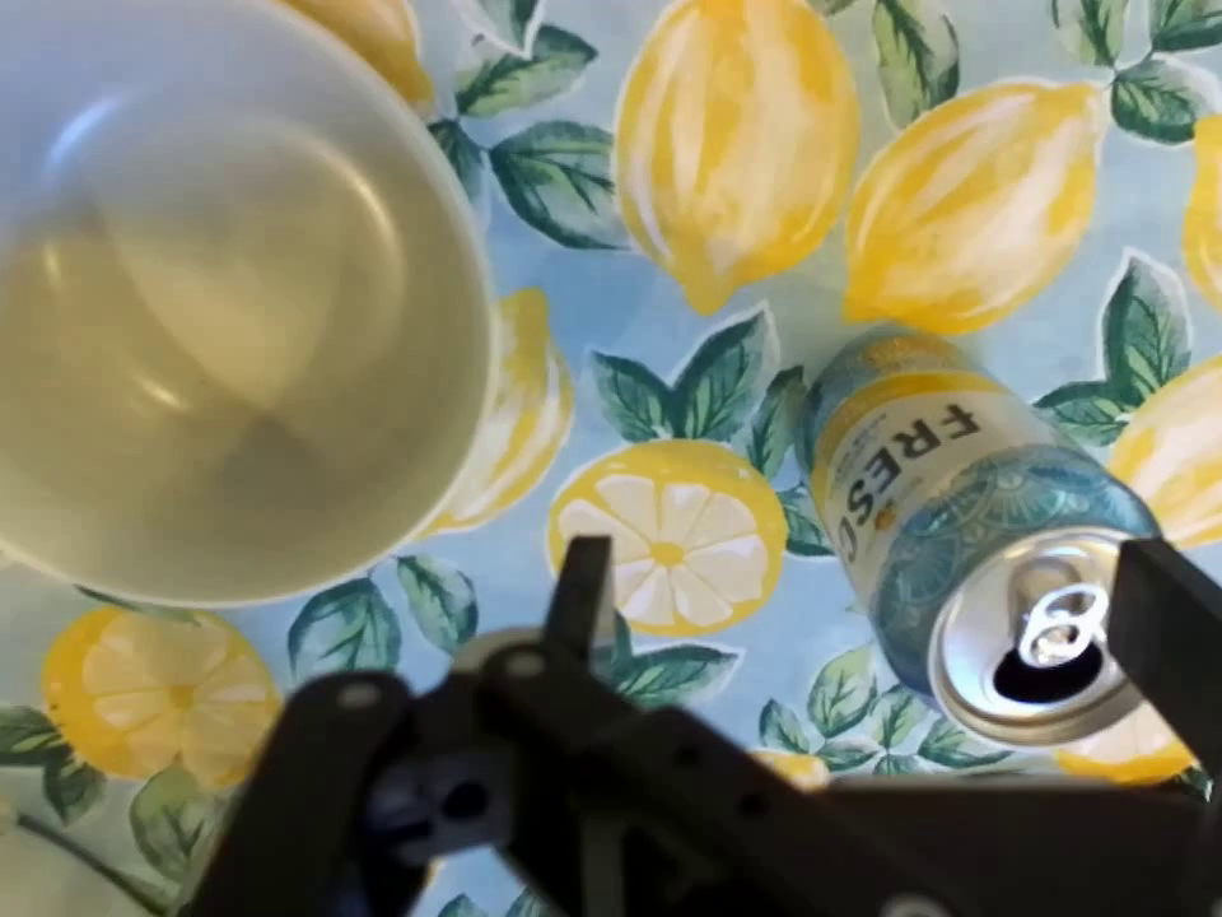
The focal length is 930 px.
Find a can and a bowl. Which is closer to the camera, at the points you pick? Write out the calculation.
Can: at (978, 517), depth ≈ 19.0 cm
Bowl: at (186, 310), depth ≈ 25.9 cm
Compare the depths: 19.0 < 25.9
Closer: can
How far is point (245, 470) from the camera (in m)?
0.265
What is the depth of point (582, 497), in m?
0.301
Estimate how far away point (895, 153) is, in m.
0.268
